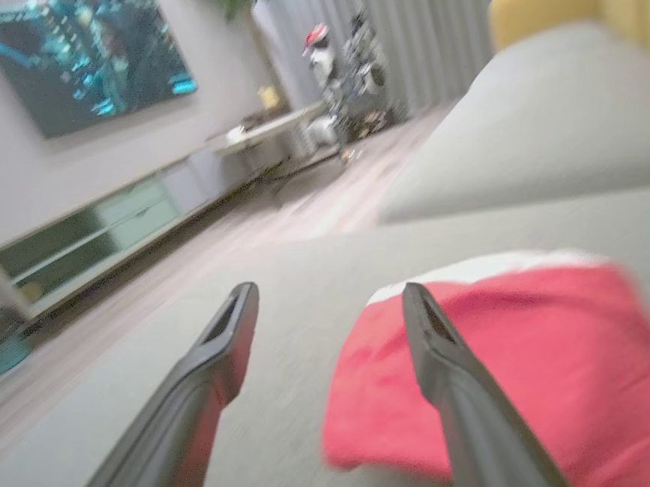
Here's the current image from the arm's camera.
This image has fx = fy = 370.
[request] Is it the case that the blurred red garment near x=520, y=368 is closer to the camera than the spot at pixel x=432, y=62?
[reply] yep
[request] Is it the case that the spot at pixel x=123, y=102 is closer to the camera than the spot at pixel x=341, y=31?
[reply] yep
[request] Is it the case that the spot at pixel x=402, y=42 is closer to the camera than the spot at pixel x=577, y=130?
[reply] nope
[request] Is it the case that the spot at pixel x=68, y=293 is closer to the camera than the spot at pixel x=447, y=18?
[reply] yep
